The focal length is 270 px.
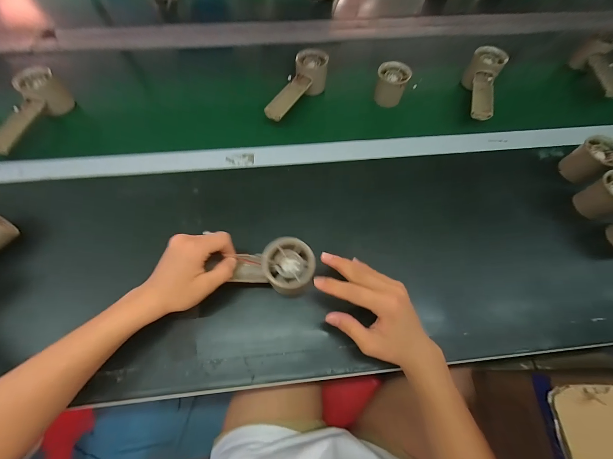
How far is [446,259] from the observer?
1.301ft

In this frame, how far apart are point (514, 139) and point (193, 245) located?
20.66 inches

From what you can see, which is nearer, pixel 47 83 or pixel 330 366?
pixel 330 366

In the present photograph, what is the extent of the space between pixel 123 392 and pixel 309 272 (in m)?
0.240

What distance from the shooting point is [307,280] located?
296mm

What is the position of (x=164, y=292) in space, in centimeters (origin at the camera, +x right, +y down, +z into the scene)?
(-14.4, 6.4, 27.2)

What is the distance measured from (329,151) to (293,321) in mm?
275

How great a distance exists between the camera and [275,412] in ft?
1.430

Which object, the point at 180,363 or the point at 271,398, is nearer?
the point at 180,363

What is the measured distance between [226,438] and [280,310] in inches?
11.02

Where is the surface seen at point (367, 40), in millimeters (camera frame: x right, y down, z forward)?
(137, -427, 605)

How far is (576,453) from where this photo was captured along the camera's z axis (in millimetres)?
269

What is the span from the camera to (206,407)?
35.76 inches

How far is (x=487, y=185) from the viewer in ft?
1.373

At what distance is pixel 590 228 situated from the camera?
394 millimetres

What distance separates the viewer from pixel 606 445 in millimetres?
245

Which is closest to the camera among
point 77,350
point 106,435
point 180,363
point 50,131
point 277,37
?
point 77,350

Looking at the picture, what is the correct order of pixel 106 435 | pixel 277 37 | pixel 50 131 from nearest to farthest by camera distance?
pixel 50 131 → pixel 277 37 → pixel 106 435

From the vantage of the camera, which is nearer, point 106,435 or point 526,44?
point 526,44

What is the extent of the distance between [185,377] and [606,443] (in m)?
0.412

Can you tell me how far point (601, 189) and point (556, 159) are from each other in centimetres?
9.4

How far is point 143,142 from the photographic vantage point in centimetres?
62.6

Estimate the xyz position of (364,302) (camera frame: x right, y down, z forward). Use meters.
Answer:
(0.058, 0.074, 0.269)
